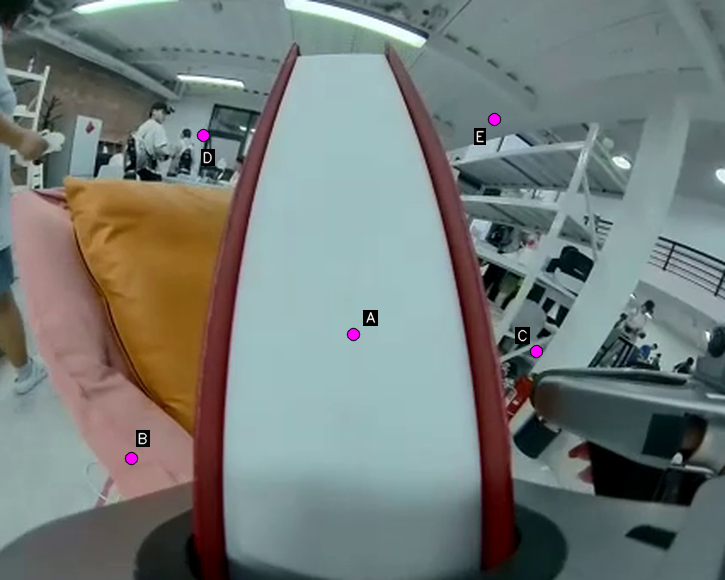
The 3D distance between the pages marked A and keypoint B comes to 0.34m.
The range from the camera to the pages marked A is 0.05m.
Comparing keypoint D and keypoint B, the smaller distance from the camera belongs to keypoint B.
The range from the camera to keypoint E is 2.99m.
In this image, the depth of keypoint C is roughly 1.71m.
